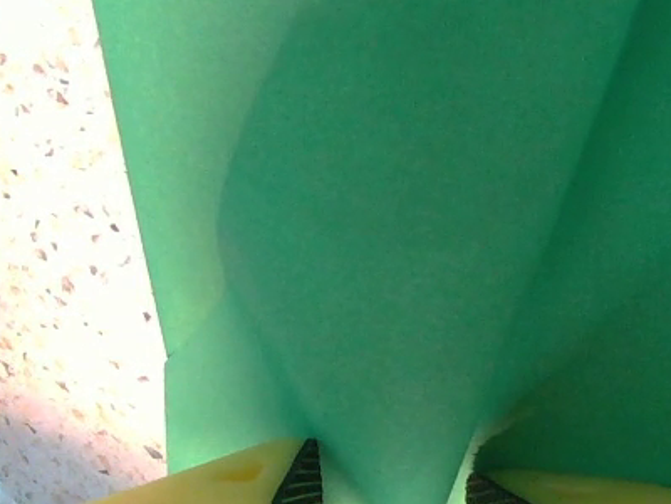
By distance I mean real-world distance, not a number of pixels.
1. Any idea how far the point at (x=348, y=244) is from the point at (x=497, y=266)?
1.9 cm
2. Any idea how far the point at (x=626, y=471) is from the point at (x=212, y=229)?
6.1 cm
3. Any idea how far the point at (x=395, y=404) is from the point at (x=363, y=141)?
3.5 cm
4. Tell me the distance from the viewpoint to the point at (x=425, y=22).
6.4 cm
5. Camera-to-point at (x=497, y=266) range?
7.1 cm
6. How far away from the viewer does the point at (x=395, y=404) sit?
8.7 cm
